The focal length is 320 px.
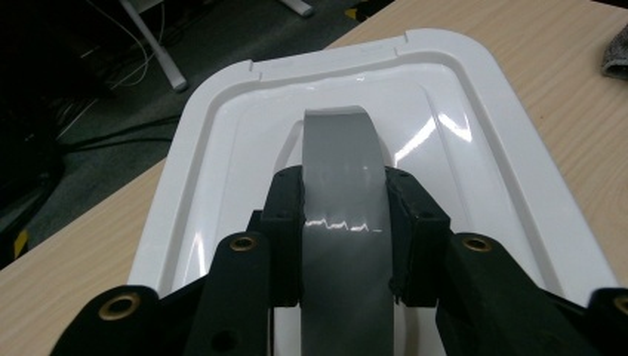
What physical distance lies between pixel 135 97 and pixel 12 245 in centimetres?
83.3

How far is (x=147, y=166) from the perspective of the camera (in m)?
1.341

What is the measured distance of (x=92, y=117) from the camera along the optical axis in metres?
1.636

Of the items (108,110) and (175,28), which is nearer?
(108,110)

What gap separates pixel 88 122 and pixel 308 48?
117.7cm

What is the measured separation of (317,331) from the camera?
77 millimetres

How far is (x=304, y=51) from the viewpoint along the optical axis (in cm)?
152.5

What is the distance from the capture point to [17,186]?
1.347 m

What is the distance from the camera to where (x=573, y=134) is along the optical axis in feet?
0.894

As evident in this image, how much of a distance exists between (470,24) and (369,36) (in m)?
0.120

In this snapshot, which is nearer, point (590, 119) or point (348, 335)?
point (348, 335)

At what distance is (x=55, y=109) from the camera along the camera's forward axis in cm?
177.3

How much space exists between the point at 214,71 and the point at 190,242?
1636 millimetres

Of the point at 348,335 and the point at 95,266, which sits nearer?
the point at 348,335

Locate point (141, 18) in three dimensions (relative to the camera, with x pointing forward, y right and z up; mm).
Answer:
(1614, -873, 807)

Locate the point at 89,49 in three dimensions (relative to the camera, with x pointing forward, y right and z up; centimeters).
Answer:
(184.7, -130.0, 74.4)

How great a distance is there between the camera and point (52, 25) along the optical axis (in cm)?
121.6

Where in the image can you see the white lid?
(222, 171)
